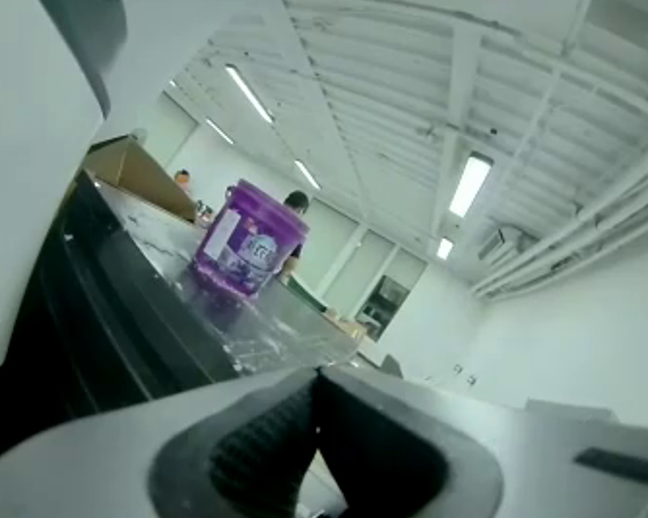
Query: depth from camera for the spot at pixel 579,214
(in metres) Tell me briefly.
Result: Looks like 1.7 m.
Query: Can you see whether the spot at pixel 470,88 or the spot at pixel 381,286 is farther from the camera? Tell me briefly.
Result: Farther: the spot at pixel 381,286
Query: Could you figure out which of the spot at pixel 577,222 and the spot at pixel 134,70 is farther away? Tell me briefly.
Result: I'd go with the spot at pixel 577,222.
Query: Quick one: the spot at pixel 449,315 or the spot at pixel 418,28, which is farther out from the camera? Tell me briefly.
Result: The spot at pixel 449,315 is more distant.
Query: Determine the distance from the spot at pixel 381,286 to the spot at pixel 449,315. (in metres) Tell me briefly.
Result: Around 1.2 m, point to point.
